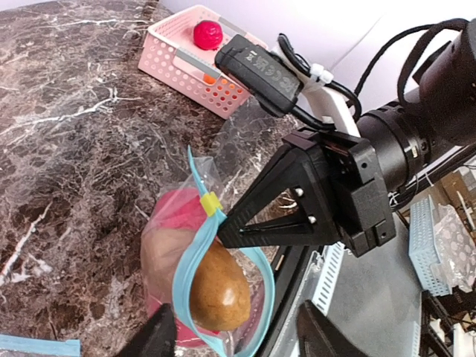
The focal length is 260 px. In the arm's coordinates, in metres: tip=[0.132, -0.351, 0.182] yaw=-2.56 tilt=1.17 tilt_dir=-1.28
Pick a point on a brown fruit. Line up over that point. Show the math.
Brown fruit: pixel (220, 300)
Spot straight below the gripper: (185, 323)
Error right in the picture ≈ 0.017 m
Error up in the picture ≈ 0.015 m
Picture right, in the arm's axes = (cos(yaw), sin(yaw)) = (cos(-2.56), sin(-2.56)) = (-0.836, -0.549)
Picture up, in the arm's axes = (-sin(yaw), cos(yaw)) = (0.549, -0.836)
Move = error right × picture right + error up × picture up = 0.017 × (-0.836, -0.549) + 0.015 × (0.549, -0.836) = (-0.006, -0.022) m
Target = tip + move = (0.132, -0.351) + (-0.006, -0.022) = (0.126, -0.373) m
Distance to move = √((-0.006)² + (-0.022)²) = 0.023 m
Lined up to begin with (within 0.02 m)? 0.023 ≥ 0.02, so no
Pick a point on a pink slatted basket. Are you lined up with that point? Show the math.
Pink slatted basket: pixel (171, 57)
Spot straight below the gripper: (185, 323)
Error right in the picture ≈ -0.047 m
Error up in the picture ≈ 0.373 m
Picture right, in the arm's axes = (cos(yaw), sin(yaw)) = (cos(-2.56), sin(-2.56)) = (-0.836, -0.549)
Picture up, in the arm's axes = (-sin(yaw), cos(yaw)) = (0.549, -0.836)
Move = error right × picture right + error up × picture up = -0.047 × (-0.836, -0.549) + 0.373 × (0.549, -0.836) = (0.244, -0.286) m
Target = tip + move = (0.132, -0.351) + (0.244, -0.286) = (0.376, -0.637) m
Distance to move = √(0.244² + (-0.286)²) = 0.376 m
Lined up (within 0.02 m)? 0.376 ≥ 0.02, so no
